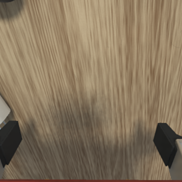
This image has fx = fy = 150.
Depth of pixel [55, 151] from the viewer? about 19.1 cm
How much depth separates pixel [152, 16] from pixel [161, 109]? about 4.4 cm
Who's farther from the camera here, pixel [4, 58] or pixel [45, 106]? pixel [45, 106]
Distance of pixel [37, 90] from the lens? about 14.9 cm
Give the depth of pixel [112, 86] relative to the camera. about 14.9 cm
